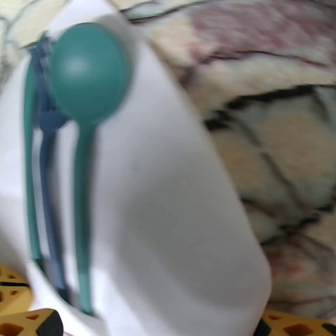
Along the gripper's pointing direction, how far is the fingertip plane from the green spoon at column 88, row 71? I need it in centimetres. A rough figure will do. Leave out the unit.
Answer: 4
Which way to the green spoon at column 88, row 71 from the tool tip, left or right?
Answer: left
